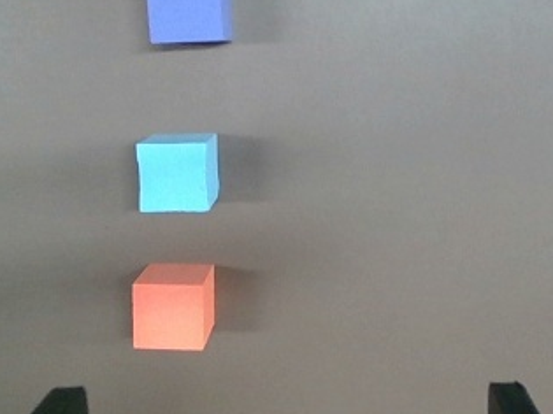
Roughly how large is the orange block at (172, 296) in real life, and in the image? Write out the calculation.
True size ~ 7.7 cm
Endpoints: (171, 348), (174, 263)
Size in the image = sqrt((174 - 171)**2 + (348 - 263)**2) = 85 px
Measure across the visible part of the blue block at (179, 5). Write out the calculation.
True size ~ 6.5 cm
Endpoints: (148, 7), (229, 2)
Size in the image = sqrt((229 - 148)**2 + (7 - 2)**2) = 81 px
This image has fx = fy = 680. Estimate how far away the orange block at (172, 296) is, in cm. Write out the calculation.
Depth = focal length * true size / size in the image = 680 * 7.7 / 85 = 61.6 cm
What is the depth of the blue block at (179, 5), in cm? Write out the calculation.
Depth = focal length * true size / size in the image = 680 * 6.5 / 81 = 54.6 cm
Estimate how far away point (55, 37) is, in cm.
61.5
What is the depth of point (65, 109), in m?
0.626
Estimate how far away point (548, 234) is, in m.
0.646
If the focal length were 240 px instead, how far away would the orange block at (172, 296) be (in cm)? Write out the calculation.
Depth = focal length * true size / size in the image = 240 * 7.7 / 85 = 21.7 cm
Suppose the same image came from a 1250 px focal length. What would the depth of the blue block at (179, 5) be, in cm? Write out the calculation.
Depth = focal length * true size / size in the image = 1250 * 6.5 / 81 = 100.3 cm
